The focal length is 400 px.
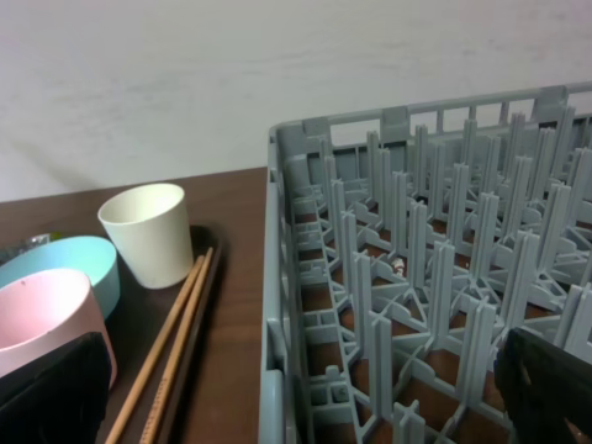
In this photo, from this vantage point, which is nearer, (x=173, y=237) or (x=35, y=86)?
(x=173, y=237)

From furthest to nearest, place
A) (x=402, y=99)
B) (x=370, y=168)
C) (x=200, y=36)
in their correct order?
(x=402, y=99)
(x=200, y=36)
(x=370, y=168)

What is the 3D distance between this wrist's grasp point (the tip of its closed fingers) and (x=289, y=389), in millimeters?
92

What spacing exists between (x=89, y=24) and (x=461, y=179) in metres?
0.488

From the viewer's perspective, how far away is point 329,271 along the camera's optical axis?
36.8 cm

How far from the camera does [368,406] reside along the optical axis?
25.0cm

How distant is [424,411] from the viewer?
0.245 m

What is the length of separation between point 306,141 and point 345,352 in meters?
0.275

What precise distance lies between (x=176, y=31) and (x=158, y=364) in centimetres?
41.5

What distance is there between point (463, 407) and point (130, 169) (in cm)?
54.7

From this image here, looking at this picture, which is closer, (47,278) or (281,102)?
(47,278)

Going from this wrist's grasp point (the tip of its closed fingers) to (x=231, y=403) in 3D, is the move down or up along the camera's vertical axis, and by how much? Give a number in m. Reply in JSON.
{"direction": "down", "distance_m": 0.089}

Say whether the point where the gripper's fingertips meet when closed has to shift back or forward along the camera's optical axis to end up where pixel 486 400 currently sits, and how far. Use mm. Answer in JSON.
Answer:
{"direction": "forward", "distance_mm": 147}

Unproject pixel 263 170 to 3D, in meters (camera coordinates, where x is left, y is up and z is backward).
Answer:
(0.049, 0.077, -0.601)

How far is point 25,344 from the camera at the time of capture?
0.222 metres

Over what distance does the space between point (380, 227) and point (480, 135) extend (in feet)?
0.533

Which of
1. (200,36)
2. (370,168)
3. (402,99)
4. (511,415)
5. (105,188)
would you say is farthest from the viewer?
(105,188)

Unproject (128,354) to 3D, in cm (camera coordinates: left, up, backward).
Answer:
(13.3, -10.5, -31.8)

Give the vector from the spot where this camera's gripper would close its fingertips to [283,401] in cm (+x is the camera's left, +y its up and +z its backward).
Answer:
(0.5, -3.7, -6.5)

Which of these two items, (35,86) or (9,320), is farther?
(35,86)

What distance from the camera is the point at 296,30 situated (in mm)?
515

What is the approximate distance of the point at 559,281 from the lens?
31.9cm

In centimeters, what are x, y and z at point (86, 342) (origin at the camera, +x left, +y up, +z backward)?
(4.5, -2.6, -8.5)

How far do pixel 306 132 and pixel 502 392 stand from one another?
1.361 feet

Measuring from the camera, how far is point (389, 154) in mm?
442

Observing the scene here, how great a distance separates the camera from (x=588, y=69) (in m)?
0.546

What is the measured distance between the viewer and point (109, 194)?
0.603 m
